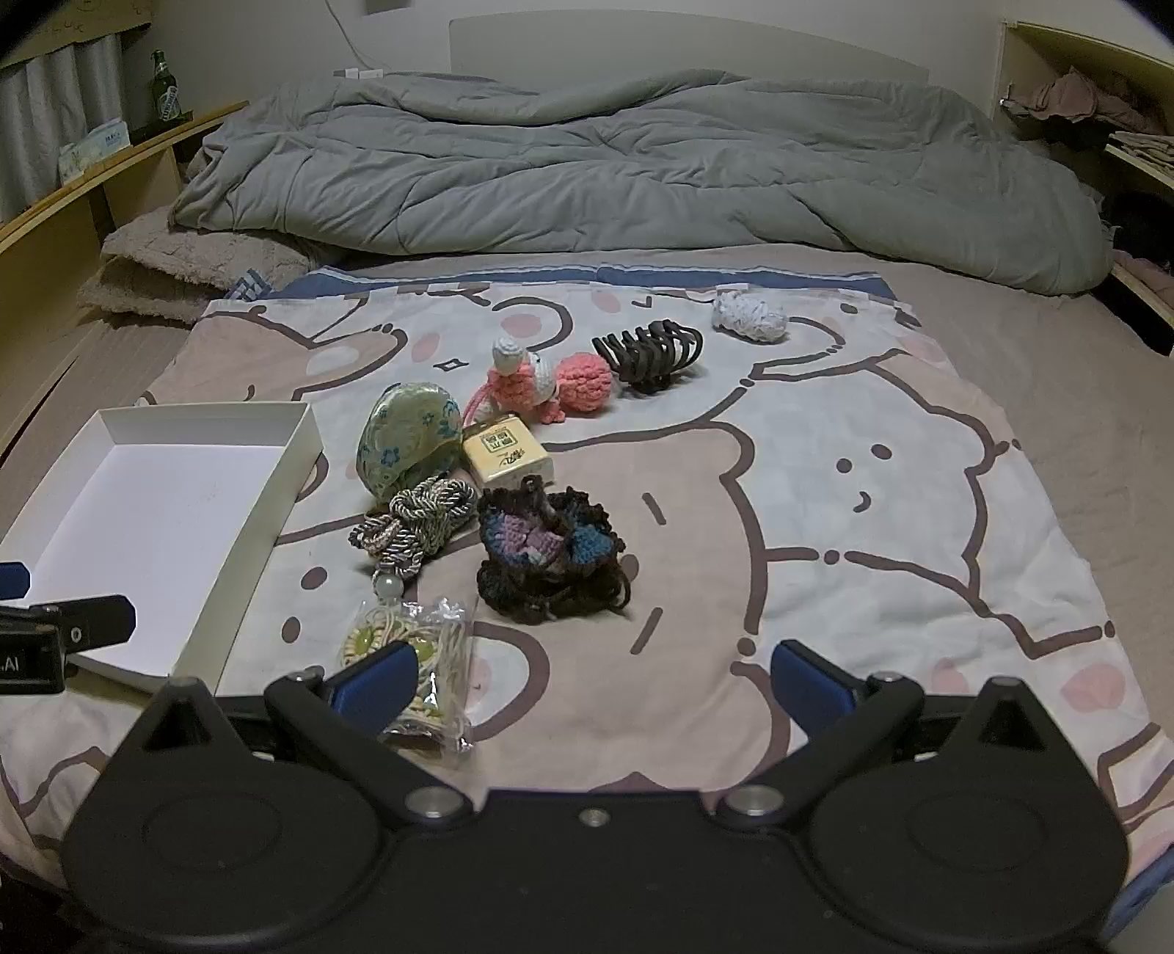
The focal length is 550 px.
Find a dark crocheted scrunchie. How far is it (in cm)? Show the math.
Pixel: (556, 548)
Endpoints: (540, 480), (557, 616)
Size in pixels = sqrt((557 - 540)^2 + (616 - 480)^2) = 137 px
True size: about 8.5 cm
Depth = focal length * true size / size in pixels = 550 * 8.5 / 137 = 34.1 cm
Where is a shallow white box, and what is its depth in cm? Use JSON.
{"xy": [165, 505], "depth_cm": 39.6}
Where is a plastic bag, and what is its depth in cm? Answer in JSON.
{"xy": [438, 630], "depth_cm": 29.7}
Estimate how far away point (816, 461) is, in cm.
42.3
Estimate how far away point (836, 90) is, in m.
0.795
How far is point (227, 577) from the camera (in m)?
0.310
